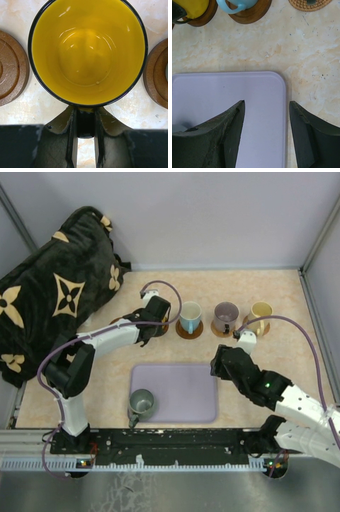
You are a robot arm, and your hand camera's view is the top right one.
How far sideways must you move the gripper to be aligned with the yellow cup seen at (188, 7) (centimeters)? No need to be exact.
17 left
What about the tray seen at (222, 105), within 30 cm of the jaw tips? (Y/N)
Y
